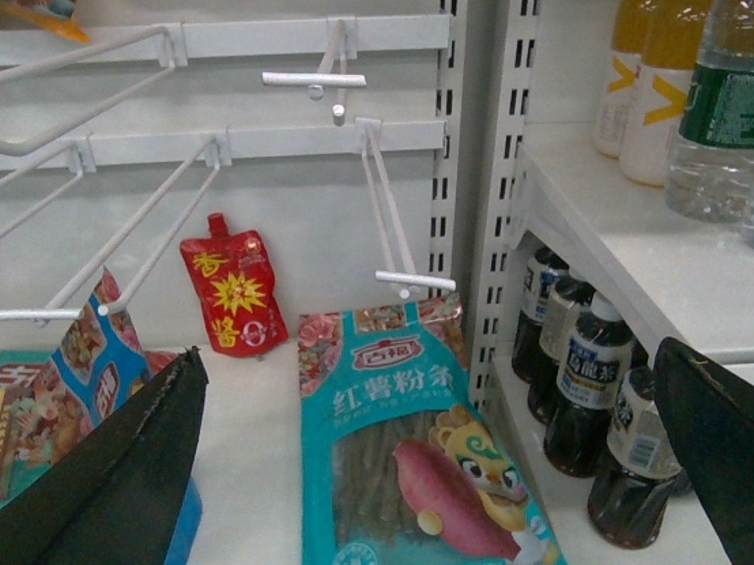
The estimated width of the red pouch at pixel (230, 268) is 9 centimeters.
